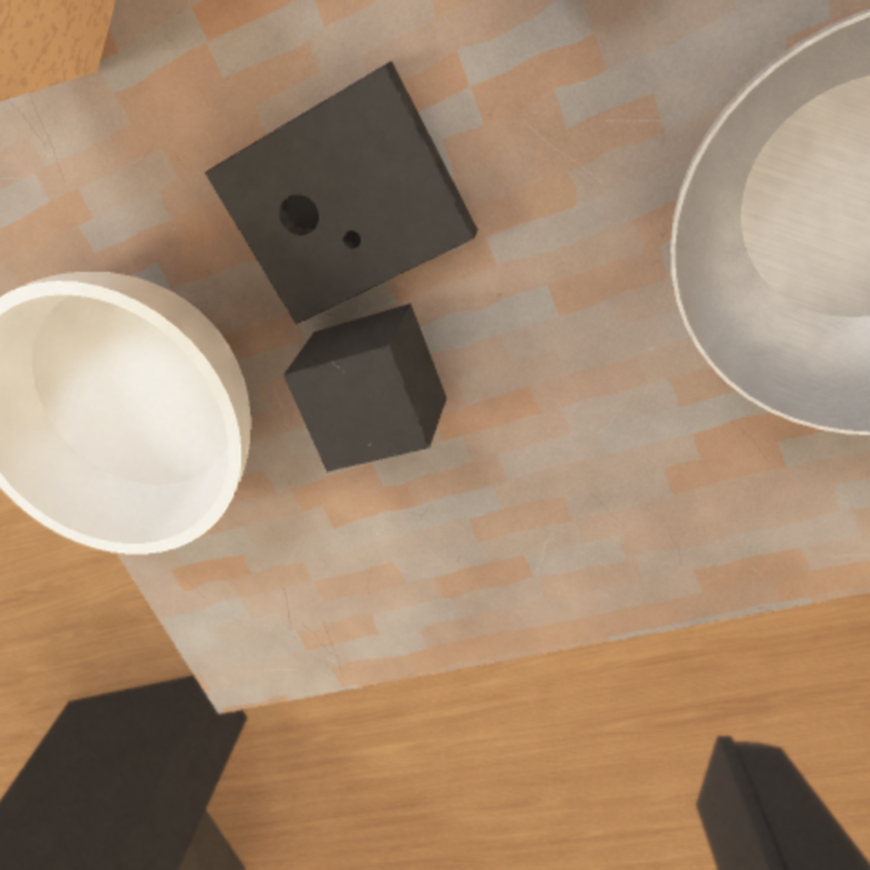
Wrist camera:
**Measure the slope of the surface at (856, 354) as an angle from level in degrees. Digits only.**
45

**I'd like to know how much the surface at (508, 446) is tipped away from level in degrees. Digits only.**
0

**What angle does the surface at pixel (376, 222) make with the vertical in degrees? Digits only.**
90

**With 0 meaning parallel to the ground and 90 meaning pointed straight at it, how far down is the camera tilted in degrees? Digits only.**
60

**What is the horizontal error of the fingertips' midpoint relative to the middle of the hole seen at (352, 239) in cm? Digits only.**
4

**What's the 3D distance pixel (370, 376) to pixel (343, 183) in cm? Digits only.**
6

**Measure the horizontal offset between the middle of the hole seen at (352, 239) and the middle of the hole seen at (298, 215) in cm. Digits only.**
2

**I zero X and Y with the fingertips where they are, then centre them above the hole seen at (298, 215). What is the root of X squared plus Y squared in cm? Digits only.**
6

